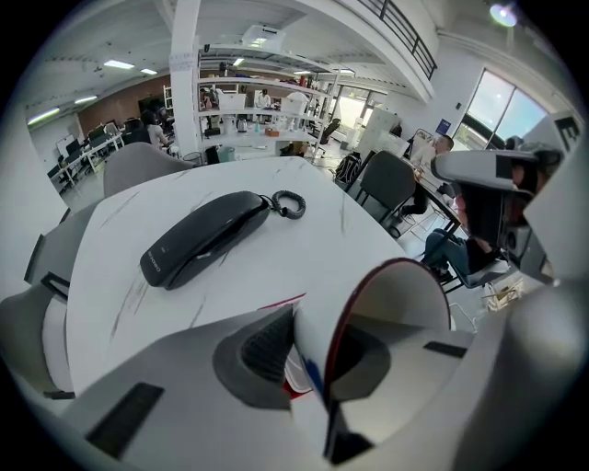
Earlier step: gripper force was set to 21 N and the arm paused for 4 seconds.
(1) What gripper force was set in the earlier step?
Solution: 21 N
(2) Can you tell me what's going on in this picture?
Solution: A gripper holds a cup-like object over a white marbled table with a black corded phone on it, in a bright workspace with chairs, shelves and people in the background.
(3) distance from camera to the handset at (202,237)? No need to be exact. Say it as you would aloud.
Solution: One hundred forty-four millimetres.
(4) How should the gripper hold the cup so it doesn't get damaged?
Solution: Grip the wall gently, without squeezing hard
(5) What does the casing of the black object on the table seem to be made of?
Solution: Hard plastic
